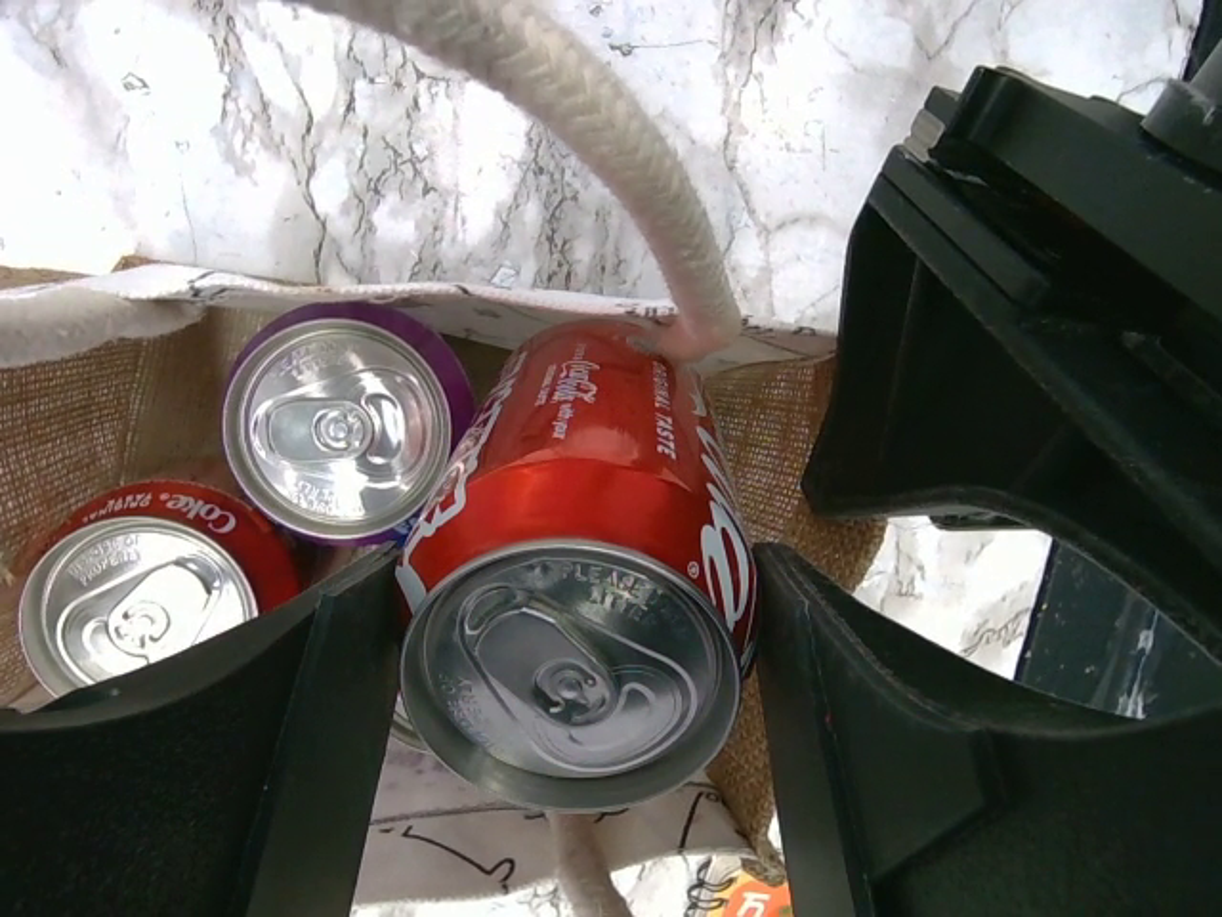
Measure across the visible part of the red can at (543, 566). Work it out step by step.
Physical size ~ 5.7 cm
Endpoints: (399, 569), (751, 562)
Size in the image = sqrt((751 - 399)**2 + (569 - 562)**2) = 352 px
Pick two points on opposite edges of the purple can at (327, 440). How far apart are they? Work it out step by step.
Physical size ~ 6.0 cm
Endpoints: (284, 523), (395, 310)
Size in the image = sqrt((395 - 284)**2 + (523 - 310)**2) = 240 px
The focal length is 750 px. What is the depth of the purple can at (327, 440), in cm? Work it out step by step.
Depth = focal length * physical size / size in the image = 750 * 6.0 / 240 = 18.8 cm
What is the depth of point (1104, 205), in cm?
9.5
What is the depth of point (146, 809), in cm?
6.1
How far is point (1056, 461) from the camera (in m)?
0.104
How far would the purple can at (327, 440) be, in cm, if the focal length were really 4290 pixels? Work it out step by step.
Depth = focal length * physical size / size in the image = 4290 * 6.0 / 240 = 107.2 cm
